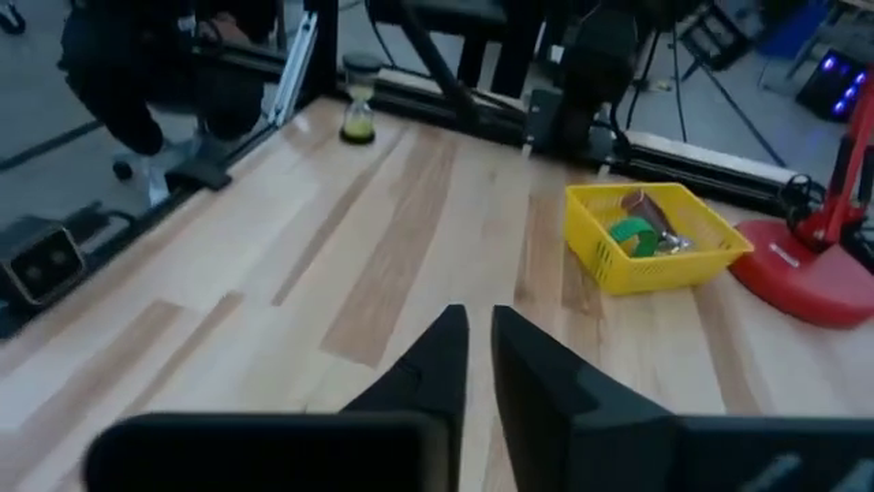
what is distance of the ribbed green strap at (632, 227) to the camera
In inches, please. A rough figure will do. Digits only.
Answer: 16
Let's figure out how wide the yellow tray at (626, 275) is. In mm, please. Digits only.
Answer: 165
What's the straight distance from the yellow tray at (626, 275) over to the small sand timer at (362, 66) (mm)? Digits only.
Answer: 363
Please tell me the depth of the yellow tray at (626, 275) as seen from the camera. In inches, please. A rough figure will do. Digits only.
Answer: 15
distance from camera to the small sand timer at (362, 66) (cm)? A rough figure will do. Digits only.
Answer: 51
